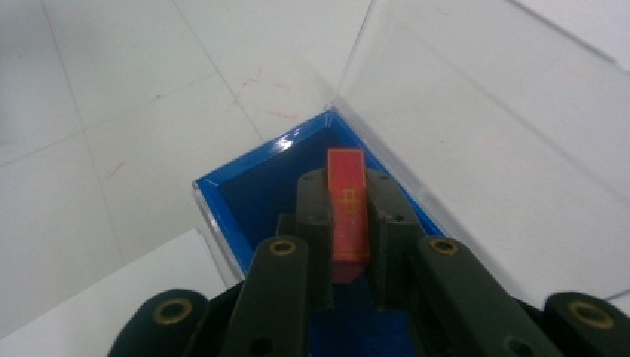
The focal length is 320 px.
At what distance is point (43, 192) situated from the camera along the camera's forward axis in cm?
18.0

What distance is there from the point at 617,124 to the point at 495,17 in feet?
0.36

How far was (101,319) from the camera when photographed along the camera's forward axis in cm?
14.6

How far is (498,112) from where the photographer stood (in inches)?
7.64

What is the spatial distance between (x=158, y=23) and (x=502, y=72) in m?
0.25

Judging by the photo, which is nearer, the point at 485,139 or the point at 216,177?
the point at 216,177

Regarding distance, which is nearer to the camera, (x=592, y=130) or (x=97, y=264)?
(x=97, y=264)

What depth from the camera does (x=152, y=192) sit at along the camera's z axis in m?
0.18

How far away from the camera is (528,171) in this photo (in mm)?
174

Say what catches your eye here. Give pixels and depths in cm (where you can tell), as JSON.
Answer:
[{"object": "clear lid", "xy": [483, 127]}, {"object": "red strip", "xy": [346, 211], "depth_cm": 9.1}]

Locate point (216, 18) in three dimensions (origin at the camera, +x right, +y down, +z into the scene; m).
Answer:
(-0.076, -0.123, 0.249)

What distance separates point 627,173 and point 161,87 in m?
0.28

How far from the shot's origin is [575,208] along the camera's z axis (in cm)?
16.3

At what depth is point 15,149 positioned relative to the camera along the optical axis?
19.5cm

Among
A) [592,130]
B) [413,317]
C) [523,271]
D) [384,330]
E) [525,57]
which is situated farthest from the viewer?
[525,57]

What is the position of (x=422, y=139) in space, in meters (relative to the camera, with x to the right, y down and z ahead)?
(0.063, -0.023, 0.187)

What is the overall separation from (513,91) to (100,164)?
0.26 m

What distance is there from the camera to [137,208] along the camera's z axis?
17.3 cm
